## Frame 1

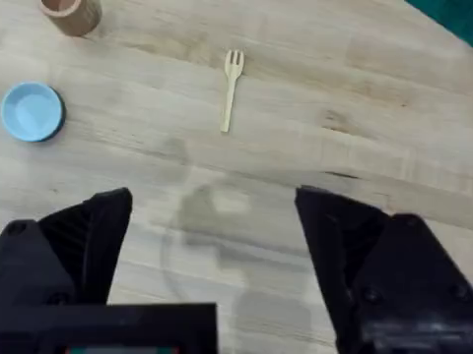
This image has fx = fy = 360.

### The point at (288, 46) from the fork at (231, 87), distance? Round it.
10cm

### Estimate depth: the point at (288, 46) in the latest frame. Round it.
50cm

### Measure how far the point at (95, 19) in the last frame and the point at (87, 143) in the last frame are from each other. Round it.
16cm

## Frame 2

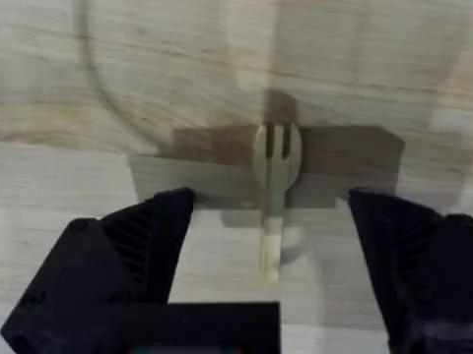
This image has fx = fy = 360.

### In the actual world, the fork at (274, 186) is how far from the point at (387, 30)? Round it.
9cm

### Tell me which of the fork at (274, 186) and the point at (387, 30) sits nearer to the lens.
the point at (387, 30)

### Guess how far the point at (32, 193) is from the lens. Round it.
22cm

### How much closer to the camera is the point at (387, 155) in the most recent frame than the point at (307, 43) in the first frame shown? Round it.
32cm

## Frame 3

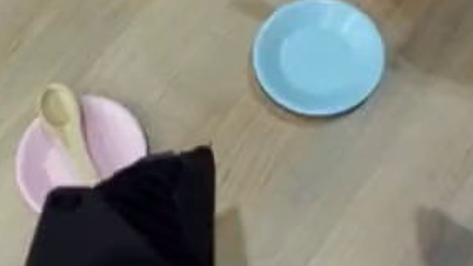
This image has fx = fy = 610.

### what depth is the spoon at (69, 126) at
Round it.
36cm

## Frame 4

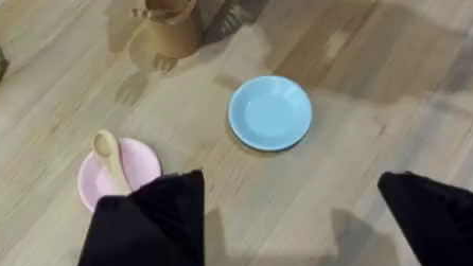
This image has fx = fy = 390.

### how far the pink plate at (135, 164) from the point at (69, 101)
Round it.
11cm

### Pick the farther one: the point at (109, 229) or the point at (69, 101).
the point at (69, 101)

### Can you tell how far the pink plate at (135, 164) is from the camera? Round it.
36cm

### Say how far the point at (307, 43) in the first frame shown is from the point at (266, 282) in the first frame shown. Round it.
33cm

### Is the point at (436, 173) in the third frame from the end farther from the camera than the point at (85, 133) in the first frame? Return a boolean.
false

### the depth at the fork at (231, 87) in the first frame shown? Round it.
49cm

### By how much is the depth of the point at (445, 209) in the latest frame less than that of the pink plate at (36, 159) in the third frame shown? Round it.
22cm

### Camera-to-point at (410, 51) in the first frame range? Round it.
52cm

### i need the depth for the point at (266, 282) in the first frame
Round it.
49cm

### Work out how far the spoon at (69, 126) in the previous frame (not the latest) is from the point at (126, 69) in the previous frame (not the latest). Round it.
5cm

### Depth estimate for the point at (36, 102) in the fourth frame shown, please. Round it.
40cm

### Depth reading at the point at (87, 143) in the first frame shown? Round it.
47cm

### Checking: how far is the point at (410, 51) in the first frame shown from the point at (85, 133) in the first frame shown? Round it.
46cm

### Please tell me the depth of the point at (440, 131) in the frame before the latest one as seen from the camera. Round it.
36cm

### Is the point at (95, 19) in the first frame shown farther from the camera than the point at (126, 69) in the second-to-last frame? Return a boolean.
true

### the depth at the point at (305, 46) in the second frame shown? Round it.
16cm

